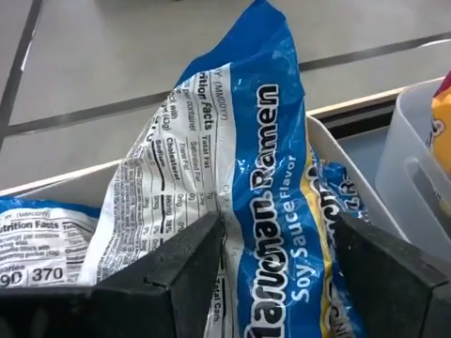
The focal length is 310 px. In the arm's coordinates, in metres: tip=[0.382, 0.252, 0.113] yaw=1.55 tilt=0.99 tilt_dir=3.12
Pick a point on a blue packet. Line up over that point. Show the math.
Blue packet: at (257, 216)
Where the gripper would land: (278, 225)
Offset right in the picture ≈ -0.008 m
Offset up in the picture ≈ -0.001 m
Picture right, in the arm's axes = (cos(yaw), sin(yaw)) = (cos(1.55), sin(1.55)) = (0.021, 1.000)
Picture up, in the arm's axes = (-sin(yaw), cos(yaw)) = (-1.000, 0.021)
Move = offset right × picture right + offset up × picture up = -0.008 × (0.021, 1.000) + (-0.001) × (-1.000, 0.021) = (0.001, -0.008) m
New position = tip + move = (0.382, 0.252) + (0.001, -0.008) = (0.383, 0.244) m
Distance to move = √(0.001² + (-0.008)²) = 0.008 m
Lined up before moving (within 0.02 m)? 0.008 < 0.02, so yes
